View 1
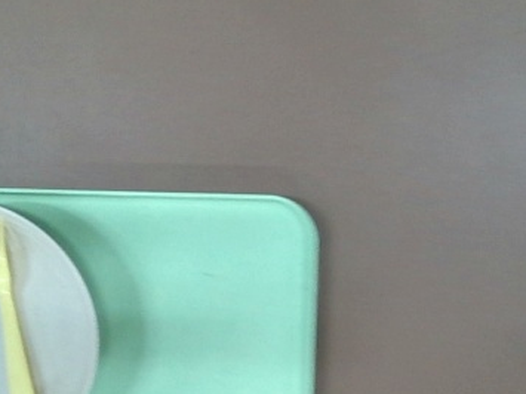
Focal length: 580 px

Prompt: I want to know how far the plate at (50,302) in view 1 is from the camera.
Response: 45.3cm from the camera.

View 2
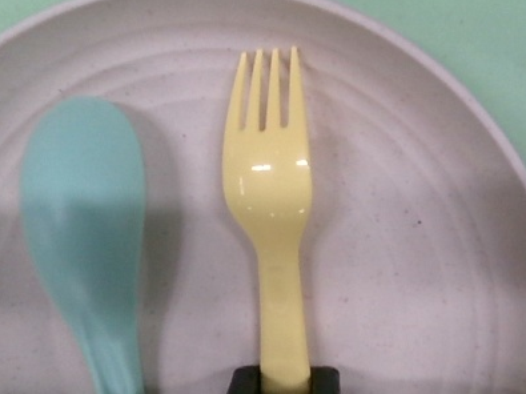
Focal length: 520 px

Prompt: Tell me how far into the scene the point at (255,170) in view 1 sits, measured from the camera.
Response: Looks like 42.8cm.

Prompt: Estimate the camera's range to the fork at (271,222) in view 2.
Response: It's about 15.0cm away.

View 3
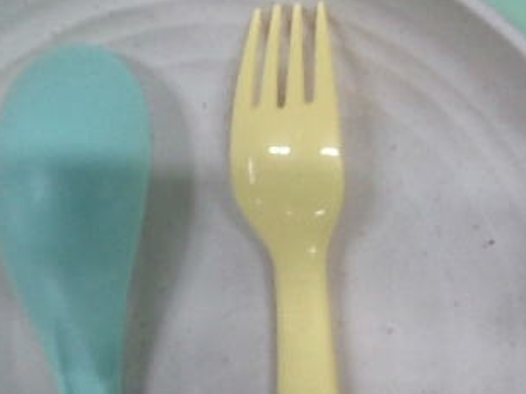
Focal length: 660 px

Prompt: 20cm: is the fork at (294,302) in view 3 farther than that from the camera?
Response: No

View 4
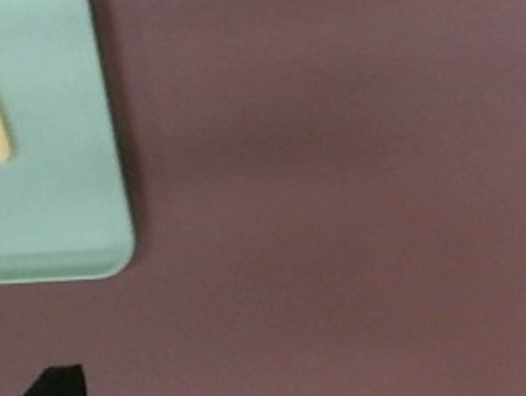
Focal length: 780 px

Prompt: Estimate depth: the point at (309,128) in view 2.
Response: Around 15.7cm.

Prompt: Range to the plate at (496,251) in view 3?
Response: 15.4cm or so.

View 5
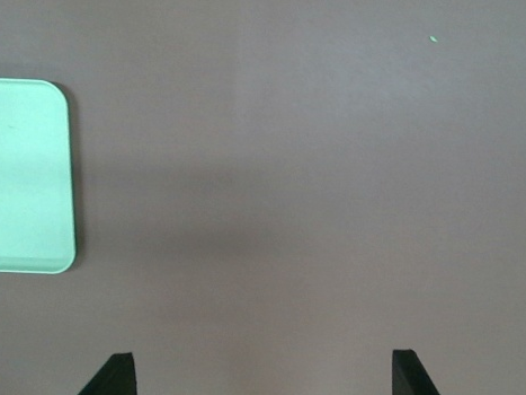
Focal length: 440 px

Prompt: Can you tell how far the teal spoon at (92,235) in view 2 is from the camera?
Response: Approximately 15.3cm.

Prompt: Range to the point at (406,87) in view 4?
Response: I'd say 51.5cm.

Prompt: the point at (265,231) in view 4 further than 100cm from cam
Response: No

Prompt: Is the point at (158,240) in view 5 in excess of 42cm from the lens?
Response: Yes

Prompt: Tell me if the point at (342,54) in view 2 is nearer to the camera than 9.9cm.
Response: No

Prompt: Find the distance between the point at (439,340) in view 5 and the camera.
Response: About 62.8cm from the camera.

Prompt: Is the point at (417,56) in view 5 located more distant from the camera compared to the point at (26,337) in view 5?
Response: No

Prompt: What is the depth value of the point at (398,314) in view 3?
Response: Maybe 15.8cm.

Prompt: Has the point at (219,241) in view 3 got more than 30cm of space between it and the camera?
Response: No

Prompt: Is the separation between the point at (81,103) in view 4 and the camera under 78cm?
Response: Yes

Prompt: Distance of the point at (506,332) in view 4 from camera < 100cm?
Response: Yes

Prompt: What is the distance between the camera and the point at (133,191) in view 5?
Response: Depth: 61.7cm.

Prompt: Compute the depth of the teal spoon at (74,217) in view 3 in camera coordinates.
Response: 15.5cm or so.

